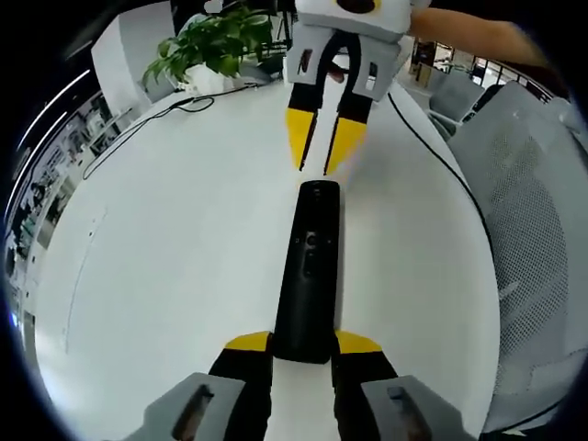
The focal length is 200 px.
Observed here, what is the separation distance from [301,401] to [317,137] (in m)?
0.294

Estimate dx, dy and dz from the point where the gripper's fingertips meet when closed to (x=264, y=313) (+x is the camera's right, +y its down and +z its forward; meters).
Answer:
(-0.028, 0.008, 0.011)

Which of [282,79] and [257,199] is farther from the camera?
[282,79]

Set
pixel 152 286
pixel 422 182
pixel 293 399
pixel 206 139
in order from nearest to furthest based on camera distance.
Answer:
pixel 293 399, pixel 152 286, pixel 422 182, pixel 206 139

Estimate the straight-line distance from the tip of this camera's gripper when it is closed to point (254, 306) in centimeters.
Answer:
3.9

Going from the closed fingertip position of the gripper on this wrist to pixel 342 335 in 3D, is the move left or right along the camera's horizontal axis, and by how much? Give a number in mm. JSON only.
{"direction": "right", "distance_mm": 23}

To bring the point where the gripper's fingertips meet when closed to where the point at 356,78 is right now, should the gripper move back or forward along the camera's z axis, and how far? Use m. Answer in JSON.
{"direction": "back", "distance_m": 0.019}

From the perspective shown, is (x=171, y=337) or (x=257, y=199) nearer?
(x=171, y=337)

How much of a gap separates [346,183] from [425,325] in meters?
0.157

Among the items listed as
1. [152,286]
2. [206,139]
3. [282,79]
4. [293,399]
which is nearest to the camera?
[293,399]

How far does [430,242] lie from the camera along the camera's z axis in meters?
0.158

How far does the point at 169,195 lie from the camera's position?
0.208 m

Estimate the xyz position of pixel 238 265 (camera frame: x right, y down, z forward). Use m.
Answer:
(-0.056, 0.025, 0.156)

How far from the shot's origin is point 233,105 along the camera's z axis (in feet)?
1.151

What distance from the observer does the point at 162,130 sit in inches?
13.67

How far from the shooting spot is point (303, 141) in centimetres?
13.2

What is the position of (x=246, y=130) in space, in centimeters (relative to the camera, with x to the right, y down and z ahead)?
(-9.4, -17.1, 27.2)

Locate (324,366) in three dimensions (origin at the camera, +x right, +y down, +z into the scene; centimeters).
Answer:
(1.4, 9.1, 11.4)

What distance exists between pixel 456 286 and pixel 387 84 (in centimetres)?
18.2

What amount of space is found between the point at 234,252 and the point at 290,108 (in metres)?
0.126

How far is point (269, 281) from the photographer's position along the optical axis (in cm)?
14.8

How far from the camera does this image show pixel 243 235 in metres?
0.170

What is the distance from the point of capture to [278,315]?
4.67 inches

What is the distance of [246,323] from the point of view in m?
0.131

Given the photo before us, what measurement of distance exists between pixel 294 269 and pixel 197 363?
112 millimetres

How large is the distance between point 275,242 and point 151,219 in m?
0.173
